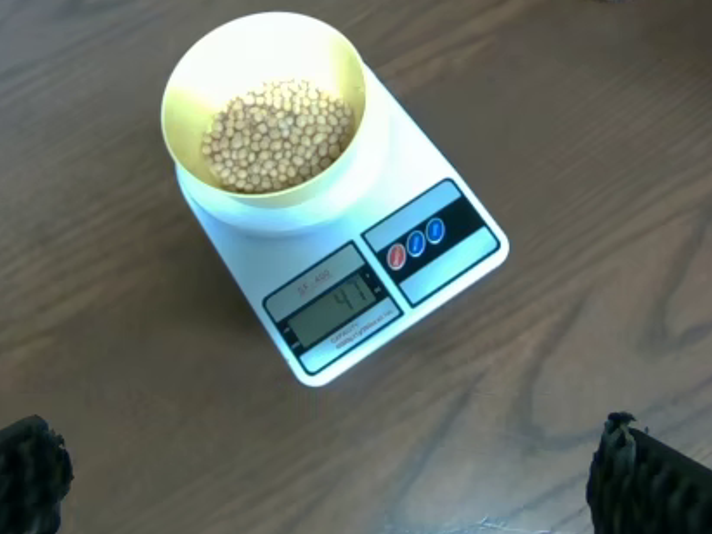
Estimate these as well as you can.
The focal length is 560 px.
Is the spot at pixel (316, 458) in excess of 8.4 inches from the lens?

yes

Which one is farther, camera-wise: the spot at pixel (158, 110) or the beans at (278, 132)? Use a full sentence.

Of the spot at pixel (158, 110) and the beans at (278, 132), the more remote from the camera is the spot at pixel (158, 110).

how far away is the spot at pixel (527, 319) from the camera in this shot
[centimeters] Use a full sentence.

Seen from the camera, the spot at pixel (527, 319) lies at a depth of 34.5 centimeters.

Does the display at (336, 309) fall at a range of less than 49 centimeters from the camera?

yes

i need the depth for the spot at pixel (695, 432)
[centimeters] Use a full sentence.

Seen from the camera, the spot at pixel (695, 432) lies at a depth of 31.8 centimeters.

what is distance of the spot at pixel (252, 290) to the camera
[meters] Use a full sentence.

The camera sees the spot at pixel (252, 290) at a depth of 0.341 meters.

